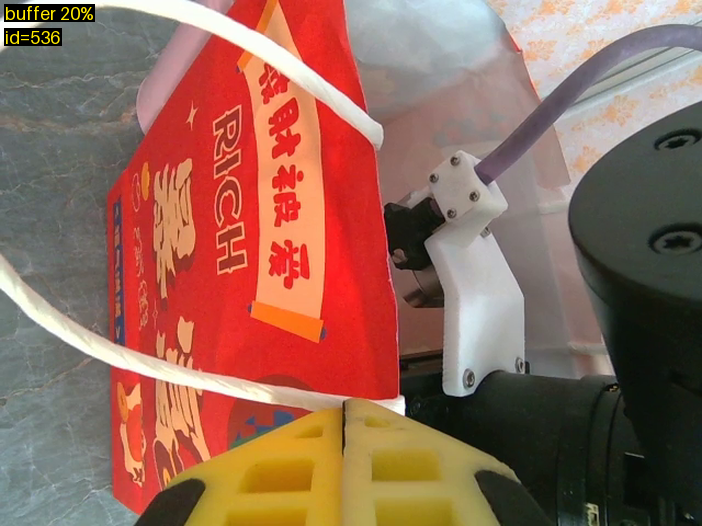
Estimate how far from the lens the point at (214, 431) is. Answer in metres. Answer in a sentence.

From where the picture was taken, the point at (214, 431) is about 0.166 m away.

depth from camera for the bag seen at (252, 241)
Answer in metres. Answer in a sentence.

The range from the camera to the bag seen at (252, 241) is 0.151 m.

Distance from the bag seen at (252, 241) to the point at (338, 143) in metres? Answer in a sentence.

The point at (338, 143) and the bag seen at (252, 241) are 0.051 m apart.

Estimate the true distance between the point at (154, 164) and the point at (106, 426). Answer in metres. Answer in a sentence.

The 3D distance between the point at (154, 164) and the point at (106, 426) comes to 0.182 m.

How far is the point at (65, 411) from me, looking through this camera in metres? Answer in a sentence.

In this image, the depth of the point at (65, 411) is roughly 0.275 m.

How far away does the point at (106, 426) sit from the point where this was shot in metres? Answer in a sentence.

Looking through the camera, the point at (106, 426) is about 0.288 m away.

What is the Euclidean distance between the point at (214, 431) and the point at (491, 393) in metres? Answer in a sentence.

The actual distance between the point at (214, 431) and the point at (491, 393) is close to 0.104 m.

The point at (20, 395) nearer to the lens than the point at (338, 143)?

no

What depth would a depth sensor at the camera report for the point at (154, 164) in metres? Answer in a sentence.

The camera sees the point at (154, 164) at a depth of 0.235 m.

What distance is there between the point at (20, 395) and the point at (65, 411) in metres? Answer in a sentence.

The vector from the point at (20, 395) to the point at (65, 411) has a length of 0.027 m.

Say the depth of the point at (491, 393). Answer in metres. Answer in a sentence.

The camera sees the point at (491, 393) at a depth of 0.139 m.

